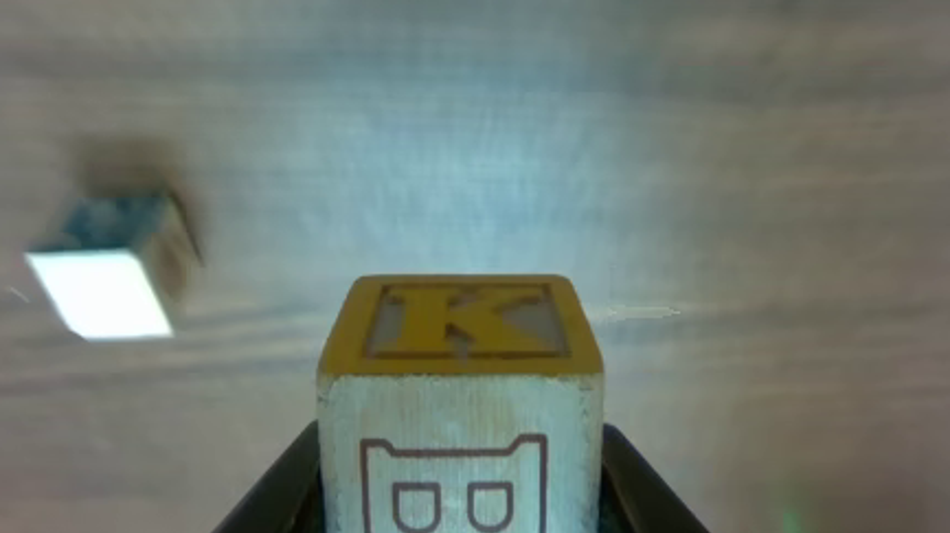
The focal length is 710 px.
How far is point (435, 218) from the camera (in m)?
0.212
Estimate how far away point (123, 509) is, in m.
0.315
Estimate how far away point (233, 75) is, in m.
0.185
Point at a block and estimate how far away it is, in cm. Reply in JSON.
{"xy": [459, 378], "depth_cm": 7.0}
